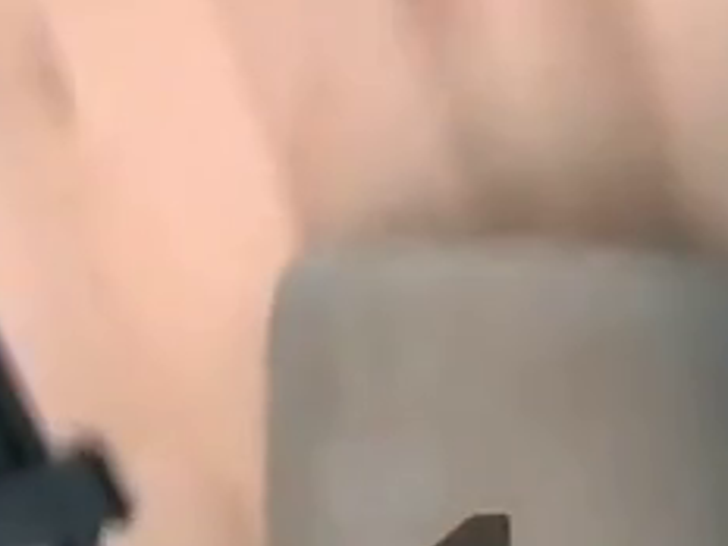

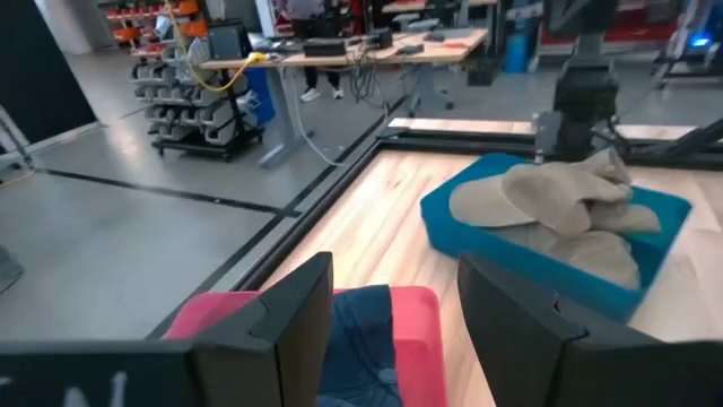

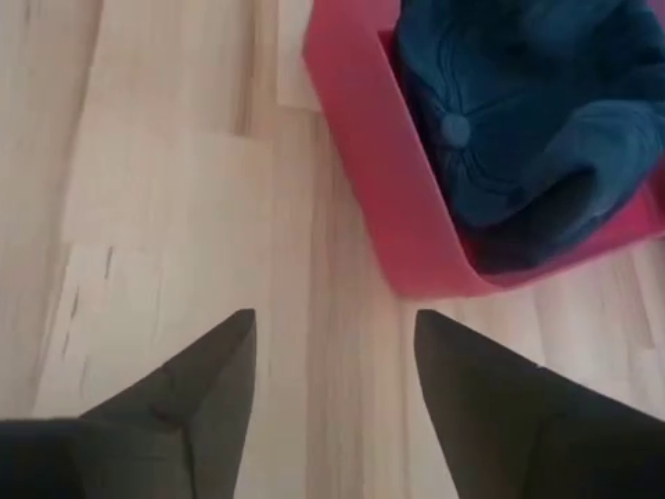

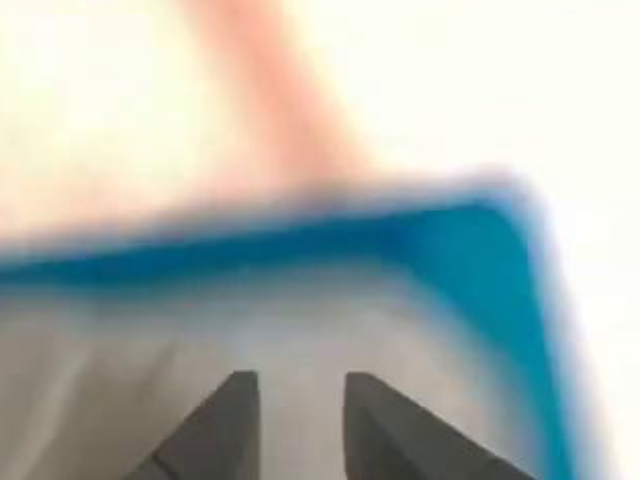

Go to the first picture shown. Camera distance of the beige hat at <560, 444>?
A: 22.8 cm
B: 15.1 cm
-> A
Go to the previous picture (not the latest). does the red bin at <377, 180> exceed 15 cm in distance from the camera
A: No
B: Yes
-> B
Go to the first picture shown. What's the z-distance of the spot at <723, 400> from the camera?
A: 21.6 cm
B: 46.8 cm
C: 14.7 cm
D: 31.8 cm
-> A
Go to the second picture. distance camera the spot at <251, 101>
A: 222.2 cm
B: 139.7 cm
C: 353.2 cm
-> C
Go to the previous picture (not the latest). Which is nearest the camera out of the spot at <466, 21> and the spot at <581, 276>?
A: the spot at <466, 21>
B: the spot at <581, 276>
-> A
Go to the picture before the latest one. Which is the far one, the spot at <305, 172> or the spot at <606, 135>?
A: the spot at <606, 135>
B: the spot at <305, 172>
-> B
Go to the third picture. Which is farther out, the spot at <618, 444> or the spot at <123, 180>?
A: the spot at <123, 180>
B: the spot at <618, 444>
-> A
